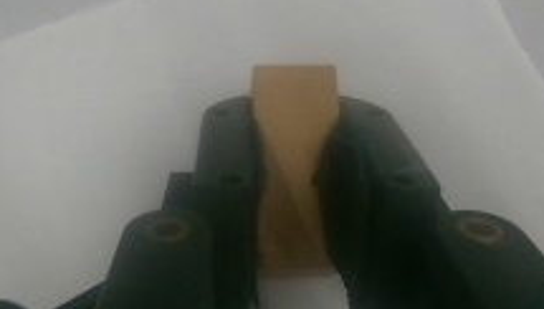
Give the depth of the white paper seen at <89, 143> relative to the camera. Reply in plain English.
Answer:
In camera coordinates, the white paper seen at <89, 143> has a depth of 11.4 cm.
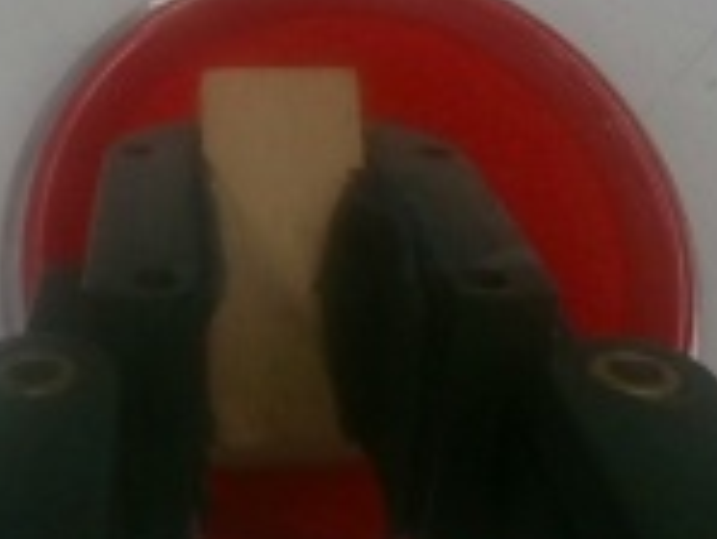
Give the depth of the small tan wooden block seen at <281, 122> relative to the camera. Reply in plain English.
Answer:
In camera coordinates, the small tan wooden block seen at <281, 122> has a depth of 9.5 cm.
